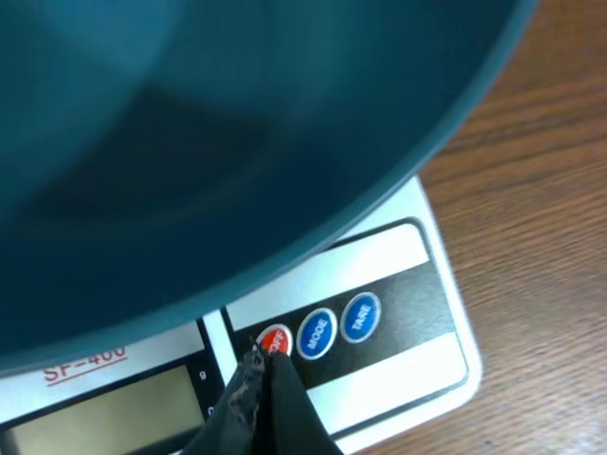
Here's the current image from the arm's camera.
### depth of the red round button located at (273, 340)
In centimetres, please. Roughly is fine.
12

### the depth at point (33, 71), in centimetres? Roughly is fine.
11

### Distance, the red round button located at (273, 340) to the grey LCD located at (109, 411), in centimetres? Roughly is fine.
5

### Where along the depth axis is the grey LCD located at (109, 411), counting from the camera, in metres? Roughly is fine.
0.11

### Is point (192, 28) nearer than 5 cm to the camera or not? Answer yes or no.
No

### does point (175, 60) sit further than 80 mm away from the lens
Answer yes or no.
Yes

